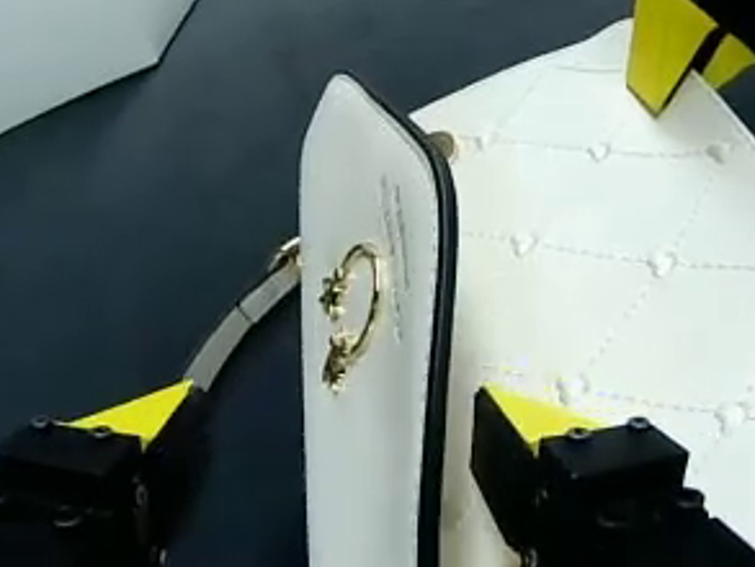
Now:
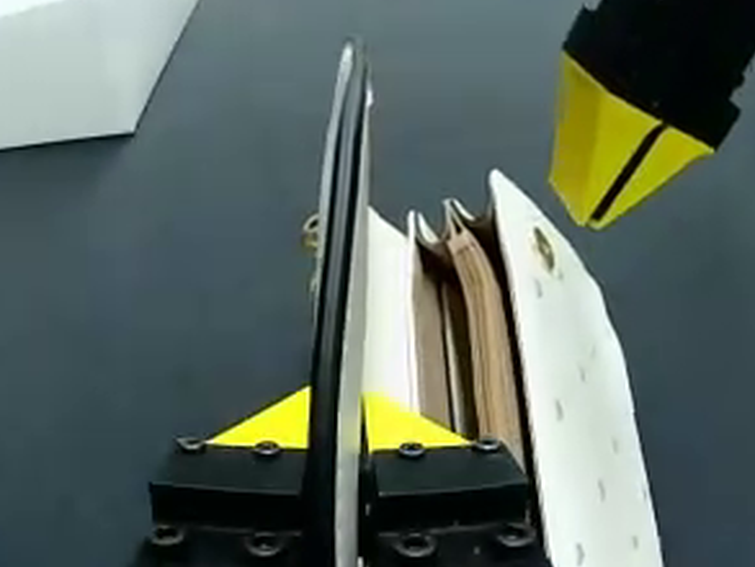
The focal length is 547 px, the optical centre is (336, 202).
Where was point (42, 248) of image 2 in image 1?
[67, 188]
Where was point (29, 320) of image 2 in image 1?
[45, 257]
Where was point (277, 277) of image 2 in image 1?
[288, 158]
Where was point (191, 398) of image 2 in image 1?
[183, 304]
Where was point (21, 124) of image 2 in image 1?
[56, 84]
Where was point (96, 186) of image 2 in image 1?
[122, 120]
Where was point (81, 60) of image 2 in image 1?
[93, 1]
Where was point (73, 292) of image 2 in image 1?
[87, 220]
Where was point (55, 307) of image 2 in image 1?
[70, 239]
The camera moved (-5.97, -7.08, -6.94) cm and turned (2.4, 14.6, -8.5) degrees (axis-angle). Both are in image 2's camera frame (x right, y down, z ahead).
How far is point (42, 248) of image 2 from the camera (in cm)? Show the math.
Match in image 1: (67, 188)
Lens distortion: too large to triangulate
Depth by eye ~ 39.0 cm
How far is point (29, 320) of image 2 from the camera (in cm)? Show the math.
Match in image 1: (45, 257)
Lens distortion: too large to triangulate
Depth by eye ~ 34.1 cm
